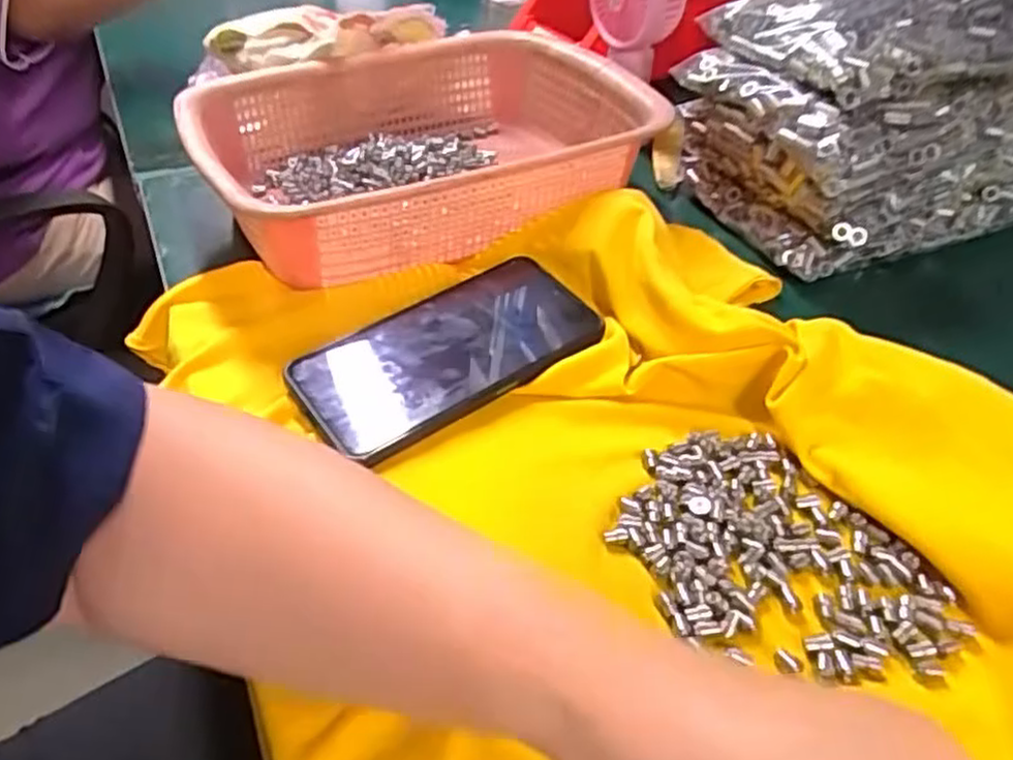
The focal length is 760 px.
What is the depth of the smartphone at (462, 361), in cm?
39.9
